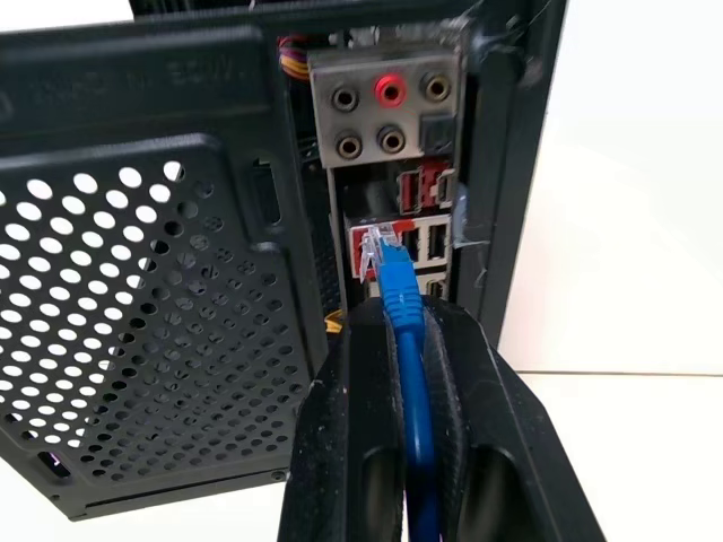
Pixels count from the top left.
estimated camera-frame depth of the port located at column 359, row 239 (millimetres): 136
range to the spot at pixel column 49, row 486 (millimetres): 176
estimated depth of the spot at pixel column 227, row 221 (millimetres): 123
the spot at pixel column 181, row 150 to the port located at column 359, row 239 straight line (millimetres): 55
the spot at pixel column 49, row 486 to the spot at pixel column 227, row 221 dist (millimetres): 142
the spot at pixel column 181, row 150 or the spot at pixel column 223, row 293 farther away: spot at pixel column 223, row 293
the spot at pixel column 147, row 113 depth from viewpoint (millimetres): 100
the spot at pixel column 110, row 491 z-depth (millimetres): 187
